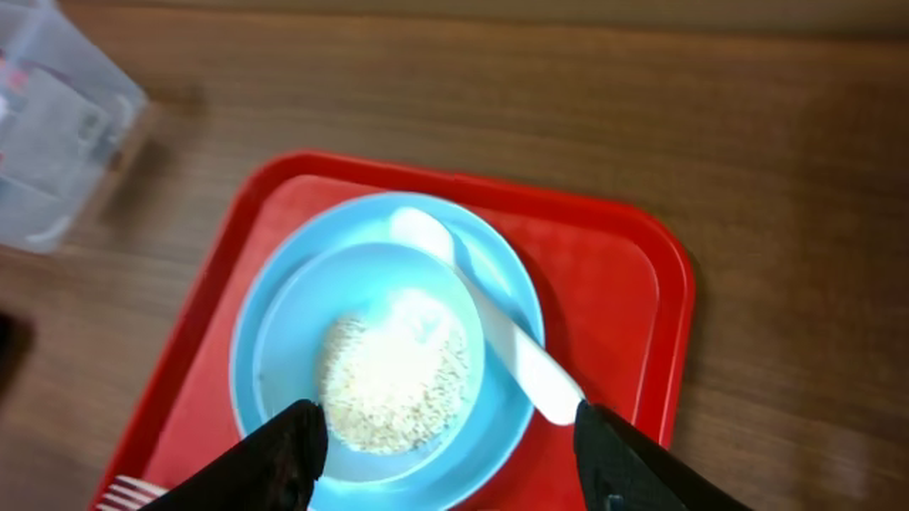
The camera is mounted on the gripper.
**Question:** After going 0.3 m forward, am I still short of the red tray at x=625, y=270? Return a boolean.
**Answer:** false

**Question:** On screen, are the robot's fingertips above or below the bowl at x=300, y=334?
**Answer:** below

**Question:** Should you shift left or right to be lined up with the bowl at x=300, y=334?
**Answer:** left

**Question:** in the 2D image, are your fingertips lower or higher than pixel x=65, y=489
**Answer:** higher

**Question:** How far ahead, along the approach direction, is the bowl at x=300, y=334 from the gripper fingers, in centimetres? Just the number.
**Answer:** 15.0

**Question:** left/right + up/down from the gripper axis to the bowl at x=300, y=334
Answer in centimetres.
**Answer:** left by 8.7, then down by 8.1

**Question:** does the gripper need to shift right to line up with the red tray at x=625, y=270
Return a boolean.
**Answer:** true

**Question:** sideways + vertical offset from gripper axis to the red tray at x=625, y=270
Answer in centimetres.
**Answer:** right by 9.9, then down by 4.6

